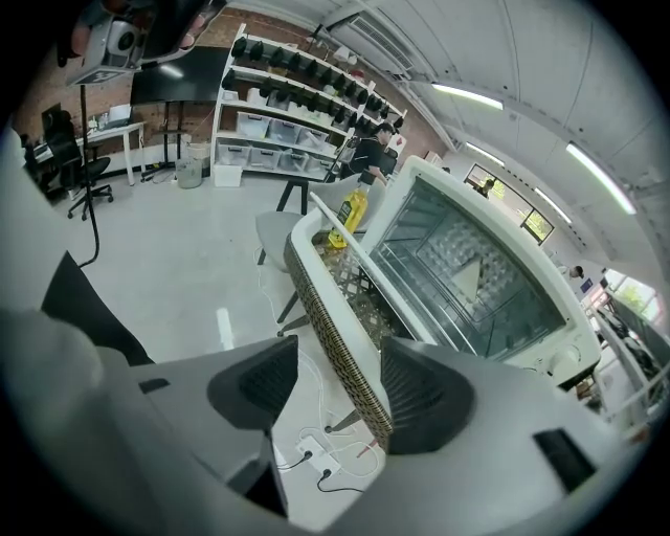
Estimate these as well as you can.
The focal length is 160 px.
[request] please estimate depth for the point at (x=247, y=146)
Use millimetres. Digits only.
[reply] 1725
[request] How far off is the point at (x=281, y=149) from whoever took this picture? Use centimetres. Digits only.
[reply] 205.7
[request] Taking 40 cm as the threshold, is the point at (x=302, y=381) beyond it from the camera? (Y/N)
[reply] Y
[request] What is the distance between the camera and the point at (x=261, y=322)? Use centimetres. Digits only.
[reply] 82.3
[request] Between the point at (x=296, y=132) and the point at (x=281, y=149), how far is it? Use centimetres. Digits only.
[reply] 34.9
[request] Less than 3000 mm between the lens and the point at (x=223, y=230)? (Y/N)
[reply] Y
